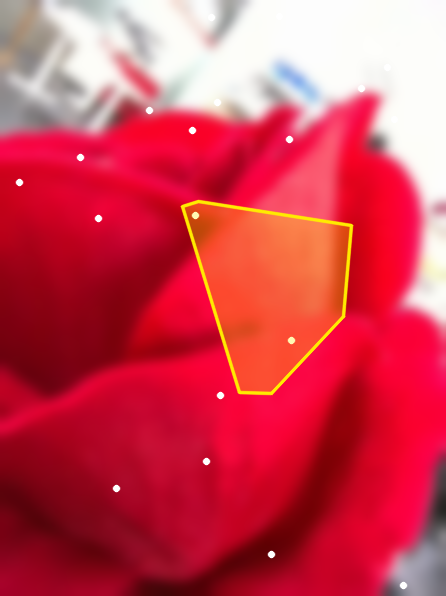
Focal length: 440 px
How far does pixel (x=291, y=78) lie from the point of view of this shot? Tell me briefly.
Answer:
The image puts pixel (x=291, y=78) at a depth of 5.82 m.
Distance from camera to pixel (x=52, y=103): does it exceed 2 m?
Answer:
yes
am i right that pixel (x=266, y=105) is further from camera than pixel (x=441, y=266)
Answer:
yes
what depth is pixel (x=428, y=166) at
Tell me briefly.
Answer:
The z-distance from the camera to pixel (x=428, y=166) is 5.24 m.
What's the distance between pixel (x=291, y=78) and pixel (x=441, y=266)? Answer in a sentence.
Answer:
The segment joining pixel (x=291, y=78) and pixel (x=441, y=266) has a length of 3.09 m.
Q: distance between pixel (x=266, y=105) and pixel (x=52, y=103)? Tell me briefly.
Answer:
The distance separating pixel (x=266, y=105) and pixel (x=52, y=103) is roughly 2.77 m.
